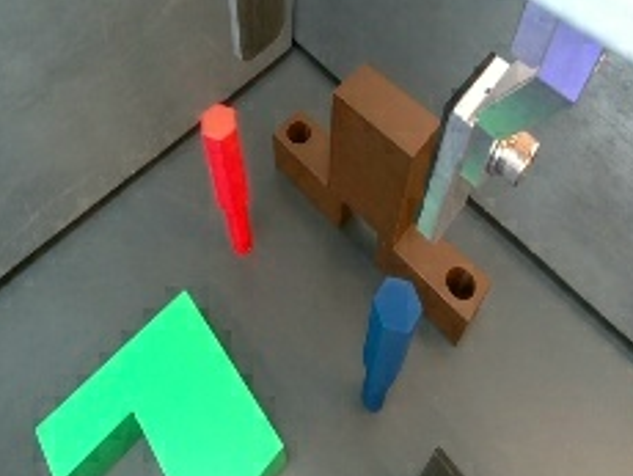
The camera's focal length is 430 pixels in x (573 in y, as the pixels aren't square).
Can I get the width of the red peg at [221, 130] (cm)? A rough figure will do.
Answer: 2 cm
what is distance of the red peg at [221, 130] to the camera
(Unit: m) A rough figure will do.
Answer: 0.25 m
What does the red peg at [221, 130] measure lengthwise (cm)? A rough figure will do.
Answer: 10 cm
